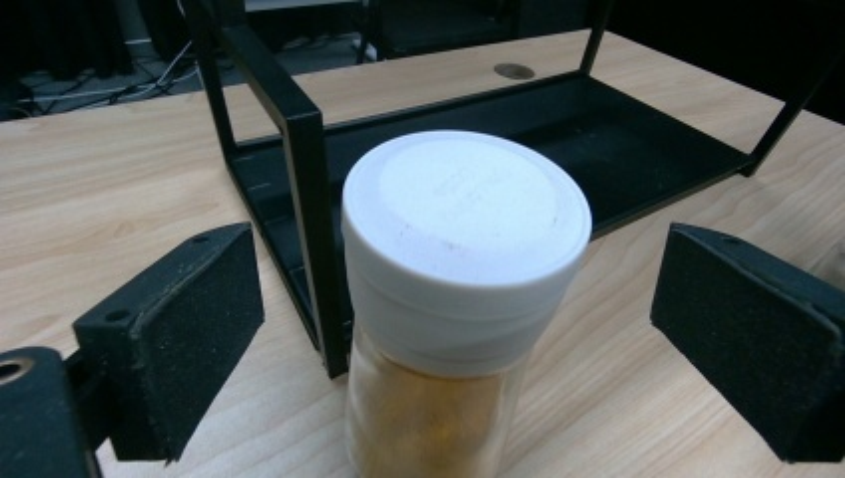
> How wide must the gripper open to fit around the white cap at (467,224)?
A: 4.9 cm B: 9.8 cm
A
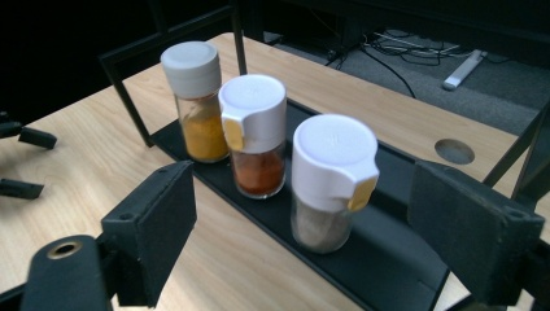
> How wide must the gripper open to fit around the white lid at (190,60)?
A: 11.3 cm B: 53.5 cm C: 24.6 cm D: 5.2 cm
D
